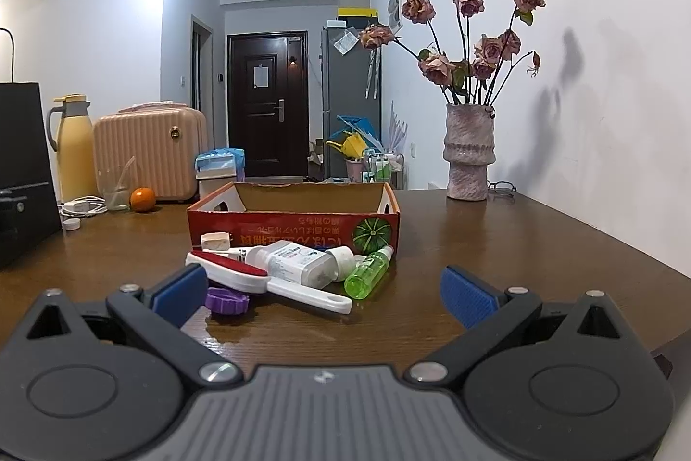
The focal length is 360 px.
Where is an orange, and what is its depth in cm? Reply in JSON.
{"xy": [144, 199], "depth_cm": 76.1}
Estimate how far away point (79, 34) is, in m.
2.637
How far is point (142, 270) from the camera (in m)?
0.467
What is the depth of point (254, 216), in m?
0.524
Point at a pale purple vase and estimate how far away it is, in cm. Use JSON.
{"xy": [469, 140], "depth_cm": 80.3}
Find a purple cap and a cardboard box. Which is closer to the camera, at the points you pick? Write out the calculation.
Purple cap: at (223, 301), depth ≈ 35.9 cm
Cardboard box: at (357, 216), depth ≈ 51.1 cm
Depths: 35.9 < 51.1
Answer: purple cap
